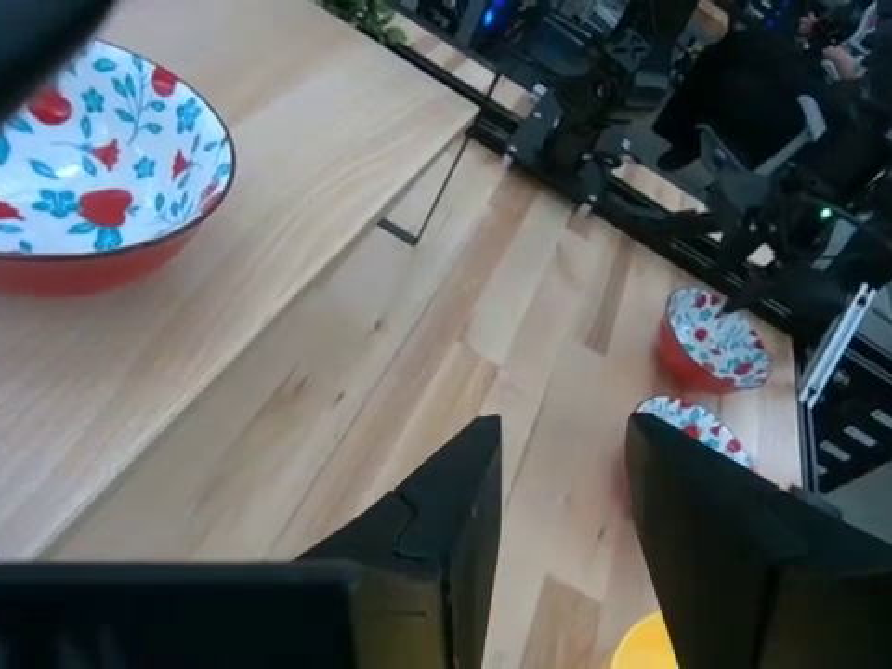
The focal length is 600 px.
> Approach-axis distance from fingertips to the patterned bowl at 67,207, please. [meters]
0.145 m
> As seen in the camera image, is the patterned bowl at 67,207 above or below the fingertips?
above
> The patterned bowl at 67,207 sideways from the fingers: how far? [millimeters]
left: 189 mm
